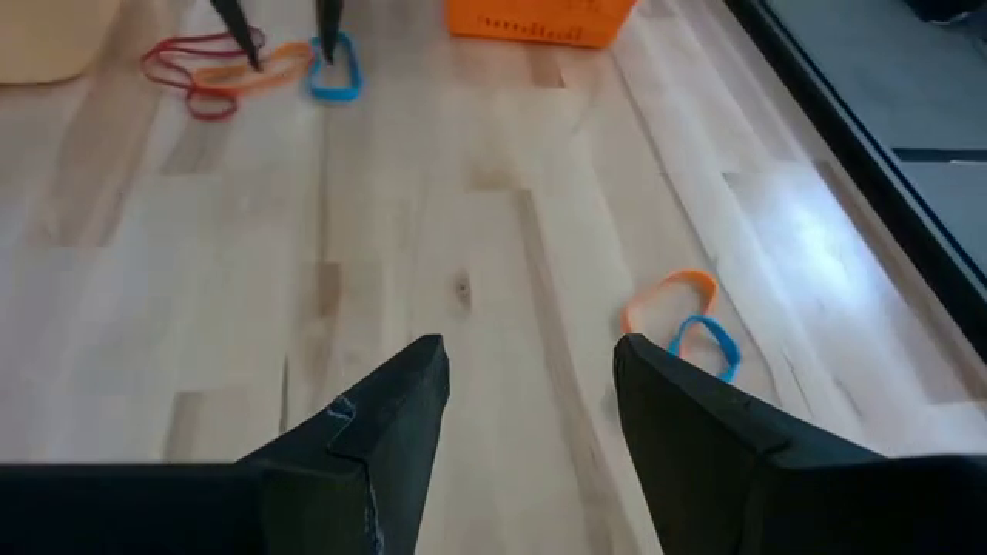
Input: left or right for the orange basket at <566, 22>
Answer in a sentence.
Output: To center on the orange basket at <566, 22>, the arm must translate right.
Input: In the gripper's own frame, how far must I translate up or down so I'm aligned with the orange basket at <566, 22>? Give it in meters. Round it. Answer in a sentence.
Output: The gripper's vertical error to the orange basket at <566, 22>, expressed in its own frame, is 0.10 meters up.
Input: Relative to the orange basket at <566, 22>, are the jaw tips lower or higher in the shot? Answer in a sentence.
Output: In the shot, the jaw tips appear lower than the orange basket at <566, 22>.
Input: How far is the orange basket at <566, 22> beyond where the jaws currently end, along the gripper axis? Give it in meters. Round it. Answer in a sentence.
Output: To be level with the orange basket at <566, 22>, the gripper must still advance 0.31 meters.
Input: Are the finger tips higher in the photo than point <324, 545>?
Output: Yes.
